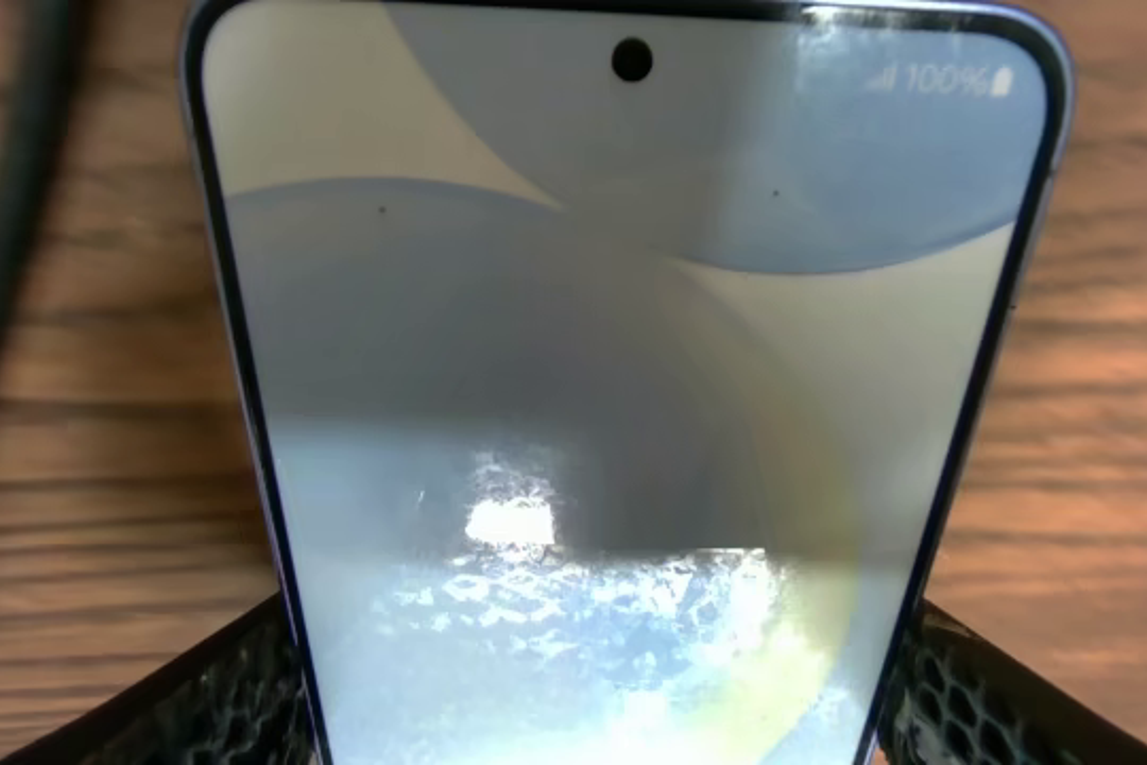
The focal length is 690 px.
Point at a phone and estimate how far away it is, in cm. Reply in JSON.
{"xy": [623, 232], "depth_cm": 6.1}
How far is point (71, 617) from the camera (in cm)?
9.3
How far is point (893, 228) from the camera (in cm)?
6.2
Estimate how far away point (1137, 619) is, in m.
0.118
